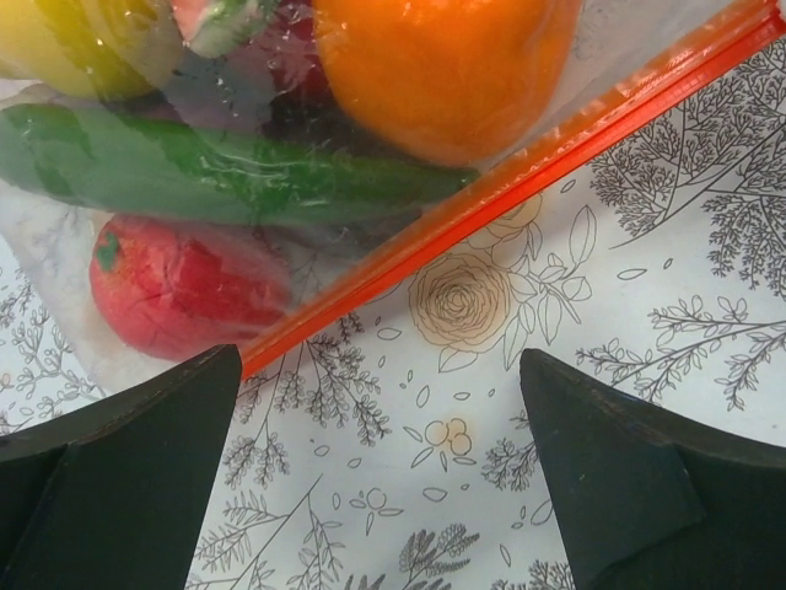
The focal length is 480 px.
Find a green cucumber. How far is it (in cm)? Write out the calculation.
Position in the image: (93, 159)
Opposite edges: (225, 223), (240, 134)
Size in the image = √((240 − 225)² + (223 − 134)²) = 90 px
True size ≈ 2.5 cm
Distance from the camera = focal length × true size / size in the image = 480 × 2.5 / 90 = 13.3 cm
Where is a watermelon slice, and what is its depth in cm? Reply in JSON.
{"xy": [214, 25], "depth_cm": 11.5}
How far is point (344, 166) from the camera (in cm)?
13.4
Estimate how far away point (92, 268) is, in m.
0.168
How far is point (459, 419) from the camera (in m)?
0.179
